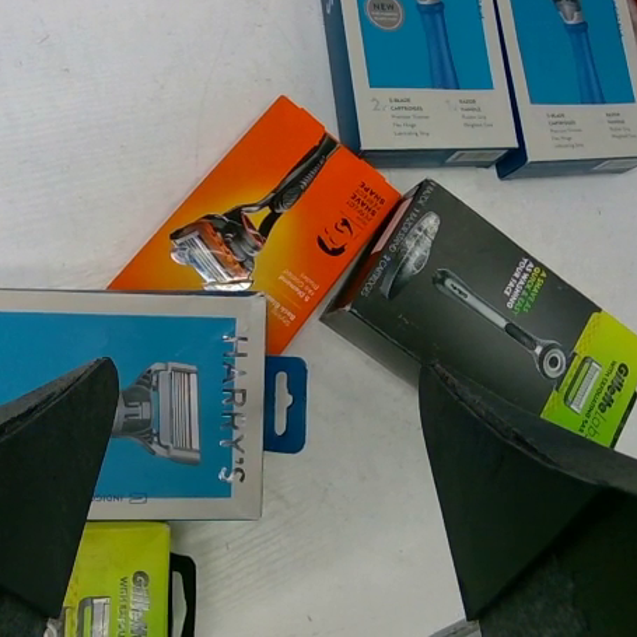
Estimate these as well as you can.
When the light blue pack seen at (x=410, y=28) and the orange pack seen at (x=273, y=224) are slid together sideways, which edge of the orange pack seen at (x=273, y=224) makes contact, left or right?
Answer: Right.
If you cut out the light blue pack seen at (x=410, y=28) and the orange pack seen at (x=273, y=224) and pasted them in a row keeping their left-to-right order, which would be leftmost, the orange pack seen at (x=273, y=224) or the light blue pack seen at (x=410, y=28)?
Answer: The orange pack.
